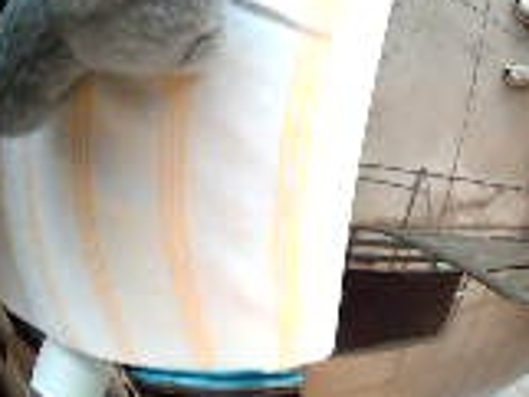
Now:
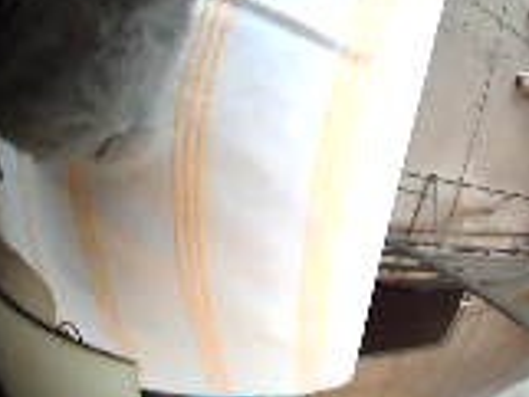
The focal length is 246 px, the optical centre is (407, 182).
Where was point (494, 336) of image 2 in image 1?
[495, 332]
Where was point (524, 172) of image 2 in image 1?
[516, 164]
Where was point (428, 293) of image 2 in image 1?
[428, 289]
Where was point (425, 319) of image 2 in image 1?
[425, 315]
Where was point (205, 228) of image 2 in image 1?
[185, 195]
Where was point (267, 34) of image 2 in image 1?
[236, 16]
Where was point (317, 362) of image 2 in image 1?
[296, 334]
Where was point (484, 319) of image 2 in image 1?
[485, 315]
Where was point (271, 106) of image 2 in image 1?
[242, 81]
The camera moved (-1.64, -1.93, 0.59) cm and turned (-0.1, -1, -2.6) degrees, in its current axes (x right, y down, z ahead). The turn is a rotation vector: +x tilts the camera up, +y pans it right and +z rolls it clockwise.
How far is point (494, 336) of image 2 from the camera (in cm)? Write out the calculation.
Match in image 1: (495, 332)
Lens distortion: too large to triangulate
Depth ≈ 175.9 cm
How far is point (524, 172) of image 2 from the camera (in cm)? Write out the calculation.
Match in image 1: (516, 164)
Lens distortion: too large to triangulate
Depth ≈ 131.9 cm
